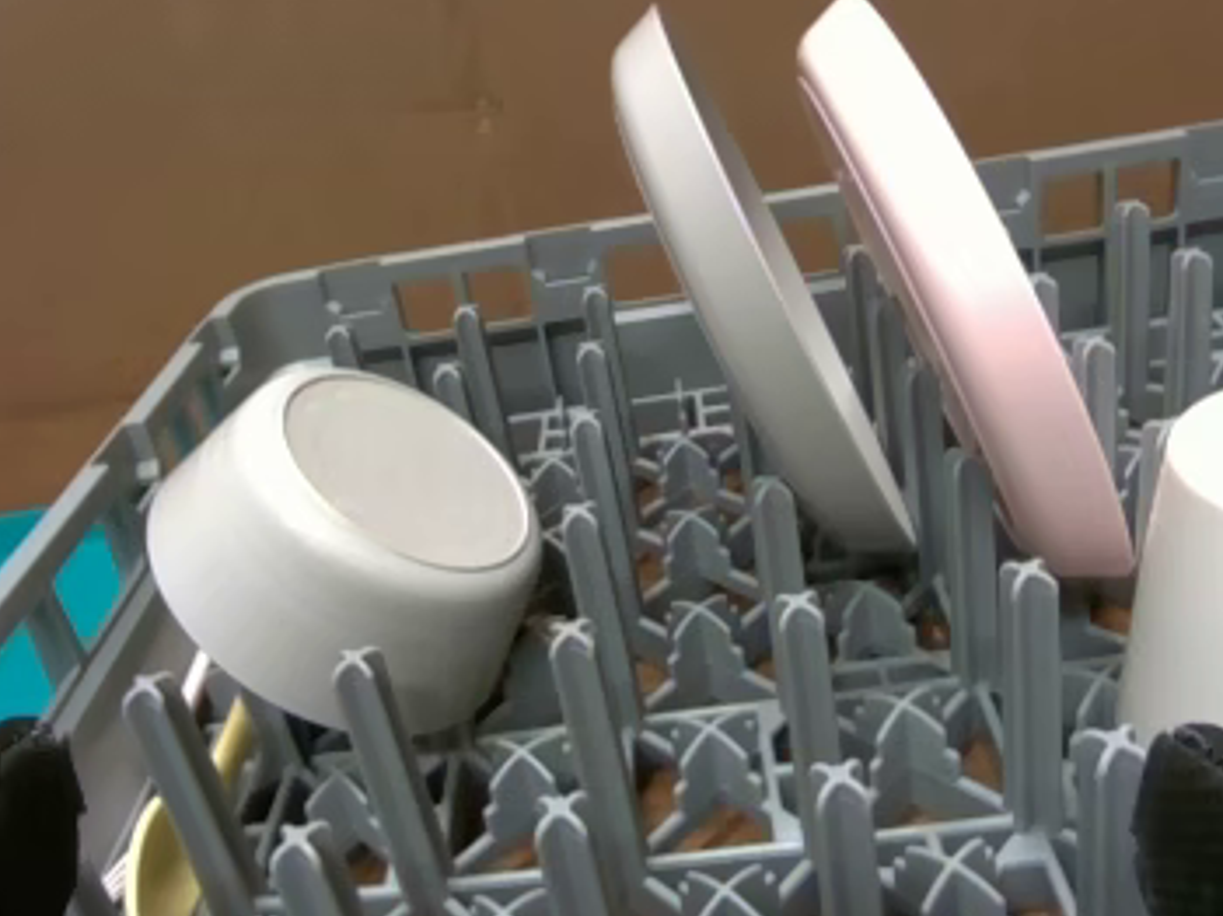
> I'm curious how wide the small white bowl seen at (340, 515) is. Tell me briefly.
To grasp the small white bowl seen at (340, 515), the gripper must open about 10.7 centimeters.
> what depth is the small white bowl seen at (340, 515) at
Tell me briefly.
The small white bowl seen at (340, 515) appears at a camera distance of 29.7 centimeters.
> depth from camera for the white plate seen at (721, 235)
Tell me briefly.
From the lens, the white plate seen at (721, 235) is about 27.5 centimeters away.
